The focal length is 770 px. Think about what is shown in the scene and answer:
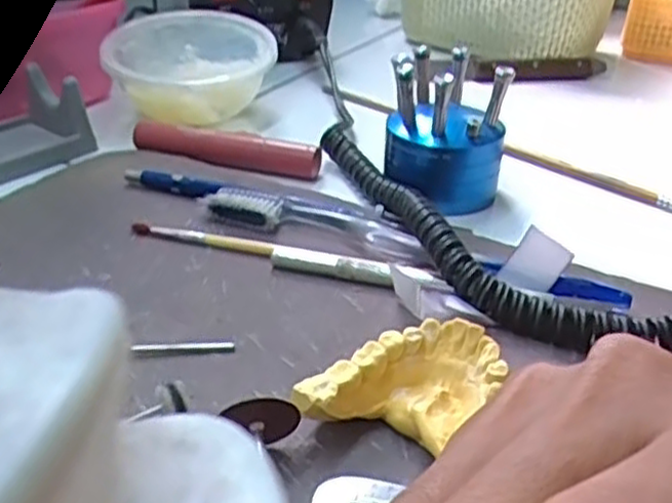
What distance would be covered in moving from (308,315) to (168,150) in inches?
6.79

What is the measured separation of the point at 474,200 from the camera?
0.373m

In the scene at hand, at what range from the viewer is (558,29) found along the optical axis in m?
0.554

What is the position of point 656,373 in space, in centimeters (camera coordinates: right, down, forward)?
(5.2, 2.0, 12.5)

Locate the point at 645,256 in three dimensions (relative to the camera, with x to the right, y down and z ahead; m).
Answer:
(0.285, 0.005, 0.710)

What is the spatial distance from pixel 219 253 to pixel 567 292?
145 mm

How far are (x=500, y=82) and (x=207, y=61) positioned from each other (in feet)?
0.584

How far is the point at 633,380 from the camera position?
0.406ft

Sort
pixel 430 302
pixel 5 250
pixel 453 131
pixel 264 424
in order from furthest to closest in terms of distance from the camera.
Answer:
pixel 453 131 > pixel 5 250 > pixel 430 302 > pixel 264 424

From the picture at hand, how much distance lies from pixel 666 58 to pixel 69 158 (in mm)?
455

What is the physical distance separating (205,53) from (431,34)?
0.230 m

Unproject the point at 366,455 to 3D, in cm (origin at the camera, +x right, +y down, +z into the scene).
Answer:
(0.9, 6.2, 23.4)

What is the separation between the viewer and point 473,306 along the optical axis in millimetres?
292

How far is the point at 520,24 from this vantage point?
56.9 cm

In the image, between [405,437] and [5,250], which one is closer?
[405,437]

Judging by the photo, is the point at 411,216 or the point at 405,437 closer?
the point at 405,437

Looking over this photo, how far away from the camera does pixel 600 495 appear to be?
0.300 feet

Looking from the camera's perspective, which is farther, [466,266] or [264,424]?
[466,266]

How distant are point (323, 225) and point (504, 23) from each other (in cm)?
29.4

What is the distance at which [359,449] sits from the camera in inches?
9.34

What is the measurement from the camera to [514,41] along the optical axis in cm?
58.0

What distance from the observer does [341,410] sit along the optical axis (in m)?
0.234

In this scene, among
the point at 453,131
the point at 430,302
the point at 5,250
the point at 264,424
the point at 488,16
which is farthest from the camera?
the point at 488,16
